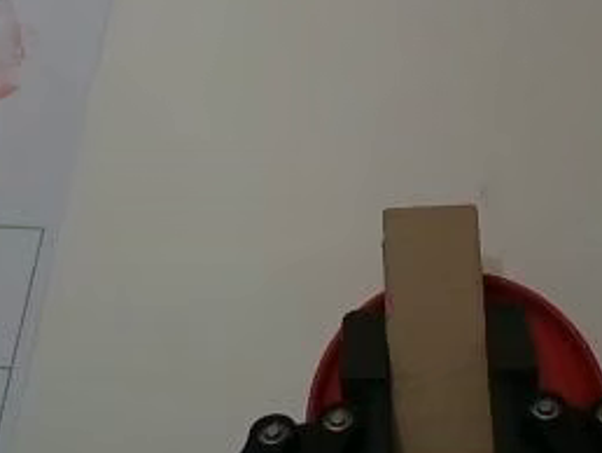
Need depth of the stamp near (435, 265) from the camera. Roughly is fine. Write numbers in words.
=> Seventeen centimetres.
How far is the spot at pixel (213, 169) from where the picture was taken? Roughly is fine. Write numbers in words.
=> Twenty-three centimetres.
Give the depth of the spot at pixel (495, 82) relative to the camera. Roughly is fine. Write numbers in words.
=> Twenty-three centimetres.
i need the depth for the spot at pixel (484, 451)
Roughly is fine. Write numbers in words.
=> Sixteen centimetres.
